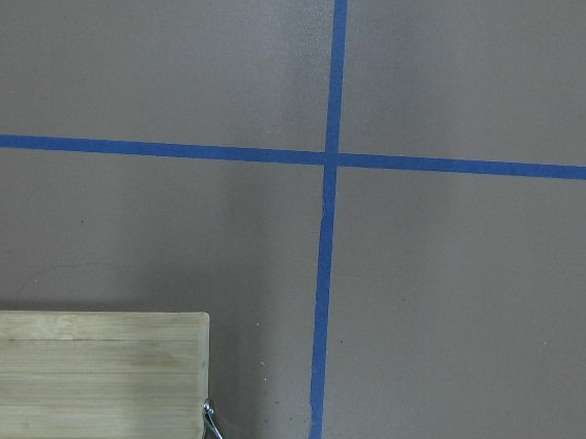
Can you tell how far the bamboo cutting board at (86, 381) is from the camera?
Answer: 13.5 inches.
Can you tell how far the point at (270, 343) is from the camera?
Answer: 14.2 inches.
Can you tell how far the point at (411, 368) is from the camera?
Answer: 14.1 inches.
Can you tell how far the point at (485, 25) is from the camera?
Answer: 14.8 inches.
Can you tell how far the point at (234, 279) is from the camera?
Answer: 14.4 inches.
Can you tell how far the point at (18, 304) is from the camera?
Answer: 14.5 inches.
